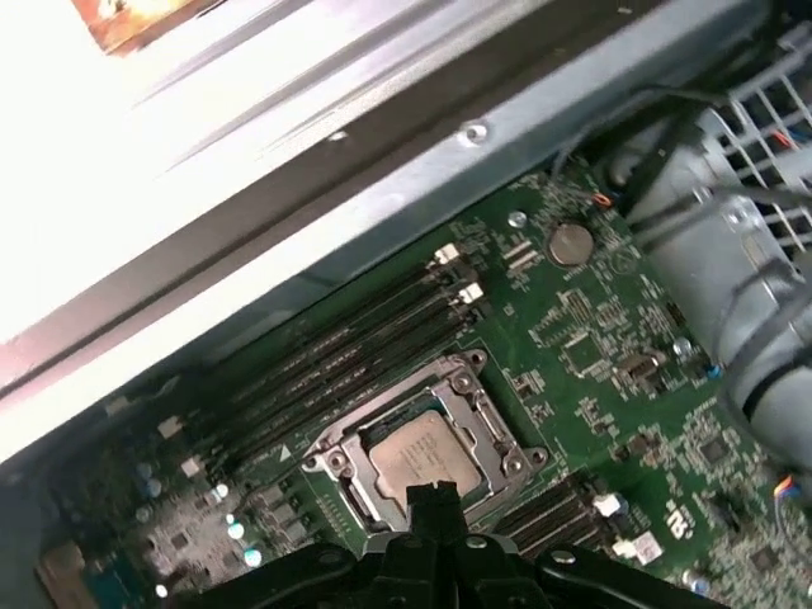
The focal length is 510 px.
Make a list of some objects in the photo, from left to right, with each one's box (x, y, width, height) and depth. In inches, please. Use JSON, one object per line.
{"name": "green motherboard", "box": [43, 162, 766, 447], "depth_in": 9.6}
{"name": "black RAM slot", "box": [212, 297, 240, 147], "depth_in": 9.5}
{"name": "metal CPU socket bracket", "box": [302, 349, 245, 181], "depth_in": 9.3}
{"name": "black cable", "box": [549, 84, 181, 97], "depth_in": 9.5}
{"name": "black cable", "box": [629, 185, 183, 67], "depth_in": 10.1}
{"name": "black cable", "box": [709, 258, 90, 104], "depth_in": 10.0}
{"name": "black cable", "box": [723, 284, 89, 109], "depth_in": 7.3}
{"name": "black cable", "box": [741, 345, 71, 76], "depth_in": 9.8}

